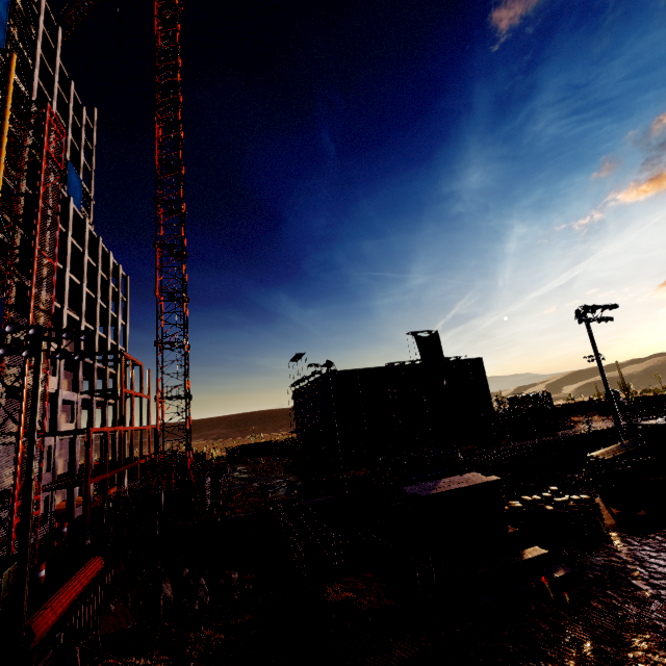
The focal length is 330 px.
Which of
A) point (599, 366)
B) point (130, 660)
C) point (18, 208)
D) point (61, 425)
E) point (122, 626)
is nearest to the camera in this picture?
point (130, 660)

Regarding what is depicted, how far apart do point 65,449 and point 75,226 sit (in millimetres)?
26113

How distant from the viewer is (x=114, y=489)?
128ft

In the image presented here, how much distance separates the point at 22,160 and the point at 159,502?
89.2ft

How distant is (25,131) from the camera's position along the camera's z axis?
26641 millimetres

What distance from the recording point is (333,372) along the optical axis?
31.7 meters

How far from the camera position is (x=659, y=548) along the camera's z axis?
13023 mm

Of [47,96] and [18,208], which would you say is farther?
[47,96]

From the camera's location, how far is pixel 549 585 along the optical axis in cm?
1122

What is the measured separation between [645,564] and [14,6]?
6075cm

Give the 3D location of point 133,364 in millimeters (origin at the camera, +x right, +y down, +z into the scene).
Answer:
(-23713, 3777, 39625)

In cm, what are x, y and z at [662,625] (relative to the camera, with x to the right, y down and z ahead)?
(902, 802, 912)

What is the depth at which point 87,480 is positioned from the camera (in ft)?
85.3

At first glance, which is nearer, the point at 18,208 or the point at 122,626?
the point at 122,626

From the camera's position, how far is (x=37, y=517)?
2091 centimetres

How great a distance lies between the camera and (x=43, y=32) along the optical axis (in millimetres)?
40438

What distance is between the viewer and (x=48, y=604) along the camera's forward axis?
531 inches

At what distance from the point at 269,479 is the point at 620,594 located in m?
34.1

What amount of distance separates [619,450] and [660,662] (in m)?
10.2

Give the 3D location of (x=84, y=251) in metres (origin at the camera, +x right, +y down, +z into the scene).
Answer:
(-27.81, -9.15, 37.31)

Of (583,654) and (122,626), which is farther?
(122,626)

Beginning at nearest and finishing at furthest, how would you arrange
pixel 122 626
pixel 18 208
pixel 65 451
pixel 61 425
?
pixel 122 626
pixel 18 208
pixel 61 425
pixel 65 451

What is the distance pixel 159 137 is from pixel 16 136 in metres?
15.0
